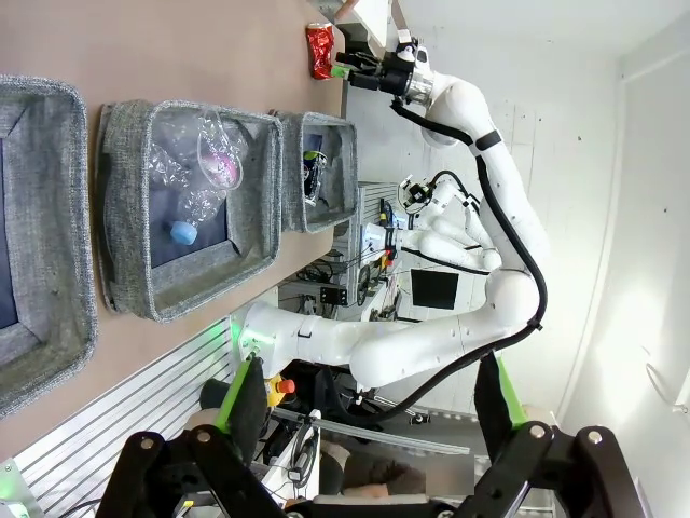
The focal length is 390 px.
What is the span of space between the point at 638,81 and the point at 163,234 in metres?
3.656

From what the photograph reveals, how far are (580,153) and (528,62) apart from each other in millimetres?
962

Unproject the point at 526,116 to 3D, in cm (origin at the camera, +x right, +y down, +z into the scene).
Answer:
(160.1, -133.6, 310.1)

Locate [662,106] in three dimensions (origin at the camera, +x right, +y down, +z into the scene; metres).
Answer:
(2.345, -1.183, 2.064)

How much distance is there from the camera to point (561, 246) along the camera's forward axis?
125.09 inches

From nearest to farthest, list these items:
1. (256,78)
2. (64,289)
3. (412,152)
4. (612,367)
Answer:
1. (64,289)
2. (256,78)
3. (612,367)
4. (412,152)

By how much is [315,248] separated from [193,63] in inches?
23.30

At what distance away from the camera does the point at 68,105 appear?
0.221 meters

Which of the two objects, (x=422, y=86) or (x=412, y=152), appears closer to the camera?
(x=422, y=86)

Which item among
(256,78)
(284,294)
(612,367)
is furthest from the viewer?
(612,367)

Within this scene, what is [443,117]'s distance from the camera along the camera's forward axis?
77.3 centimetres

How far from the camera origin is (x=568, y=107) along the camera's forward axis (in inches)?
116.13

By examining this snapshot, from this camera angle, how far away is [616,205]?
2.902 metres

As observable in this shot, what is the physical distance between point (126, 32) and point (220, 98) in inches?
7.90

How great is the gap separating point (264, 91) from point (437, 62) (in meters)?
3.262

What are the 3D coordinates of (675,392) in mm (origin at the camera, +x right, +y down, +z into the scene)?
(1905, 742, 1614)

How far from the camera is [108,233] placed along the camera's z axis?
1.114 feet

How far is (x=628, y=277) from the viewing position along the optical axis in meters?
2.553

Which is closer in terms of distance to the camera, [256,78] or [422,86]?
[256,78]

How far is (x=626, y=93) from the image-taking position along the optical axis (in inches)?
104.33

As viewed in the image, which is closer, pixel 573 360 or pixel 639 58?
pixel 639 58

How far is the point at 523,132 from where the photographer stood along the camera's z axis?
314.0cm

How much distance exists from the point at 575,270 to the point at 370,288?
6.924ft
